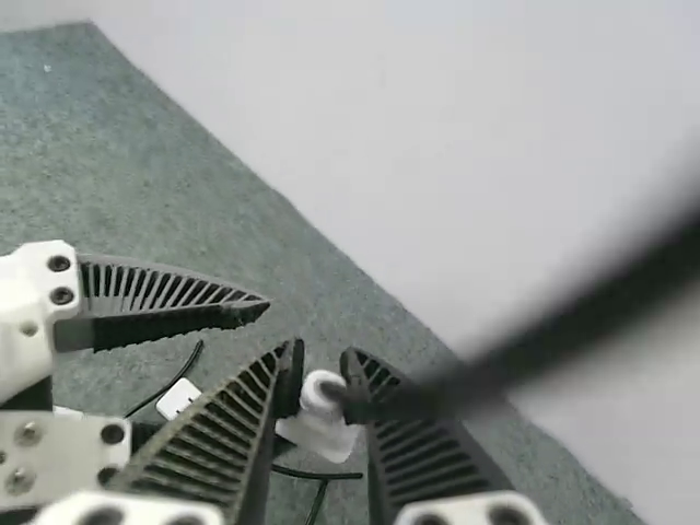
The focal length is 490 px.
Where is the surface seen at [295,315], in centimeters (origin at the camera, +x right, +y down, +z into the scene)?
(-6.6, 5.4, 50.4)

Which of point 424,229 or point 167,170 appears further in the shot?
point 167,170

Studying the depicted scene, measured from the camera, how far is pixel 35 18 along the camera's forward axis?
2.123ft

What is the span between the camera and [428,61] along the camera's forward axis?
433 mm

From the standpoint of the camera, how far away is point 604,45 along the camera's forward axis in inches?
14.05

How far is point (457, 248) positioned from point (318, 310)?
15.8 centimetres

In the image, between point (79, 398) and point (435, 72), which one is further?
point (435, 72)

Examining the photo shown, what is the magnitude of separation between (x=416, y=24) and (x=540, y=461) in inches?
17.21

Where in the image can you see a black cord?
(525, 340)

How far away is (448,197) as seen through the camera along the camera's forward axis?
0.482 m

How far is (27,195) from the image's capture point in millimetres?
470

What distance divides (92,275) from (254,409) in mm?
86

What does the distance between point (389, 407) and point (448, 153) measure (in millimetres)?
389

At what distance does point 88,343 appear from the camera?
150mm

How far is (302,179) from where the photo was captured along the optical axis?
580 millimetres

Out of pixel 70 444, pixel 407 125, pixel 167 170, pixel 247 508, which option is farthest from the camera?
pixel 167 170

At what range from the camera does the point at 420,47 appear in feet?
1.415

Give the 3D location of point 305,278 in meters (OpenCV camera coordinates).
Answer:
(-0.060, 0.017, 0.539)
